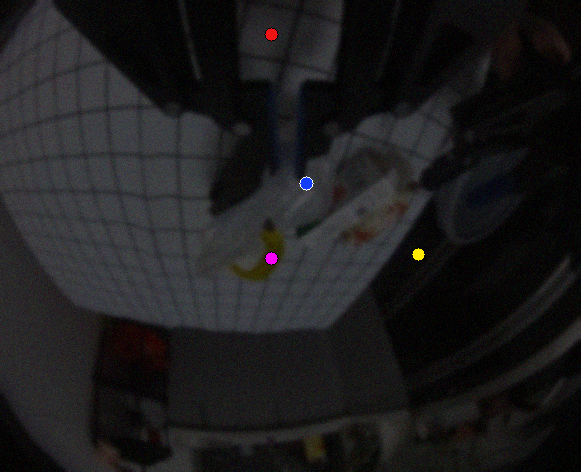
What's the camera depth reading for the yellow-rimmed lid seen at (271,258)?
Roughly 234 mm.
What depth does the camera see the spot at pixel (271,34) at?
Roughly 123 mm.
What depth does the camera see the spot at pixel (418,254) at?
Roughly 634 mm.
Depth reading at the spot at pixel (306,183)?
Roughly 145 mm.
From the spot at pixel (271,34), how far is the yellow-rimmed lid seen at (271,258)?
Roughly 212 mm.
